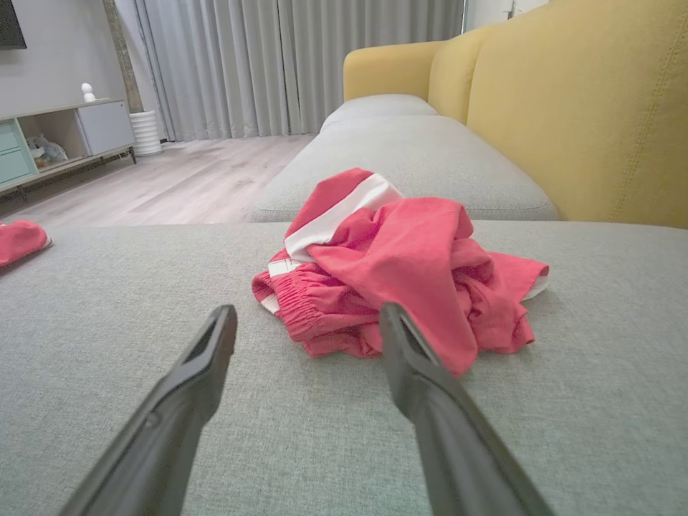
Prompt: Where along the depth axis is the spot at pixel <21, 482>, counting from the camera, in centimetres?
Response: approximately 15.6 centimetres

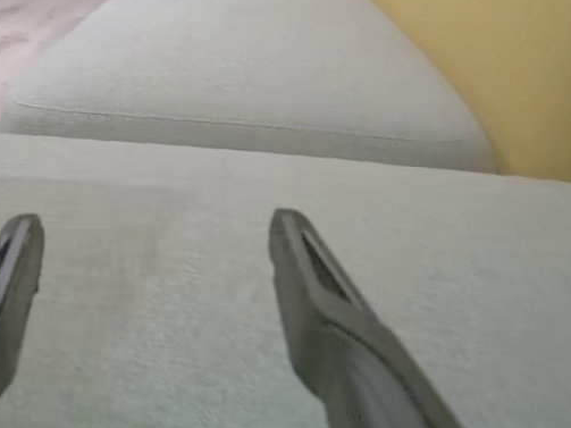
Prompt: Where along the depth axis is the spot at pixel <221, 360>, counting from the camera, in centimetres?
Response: approximately 23.4 centimetres

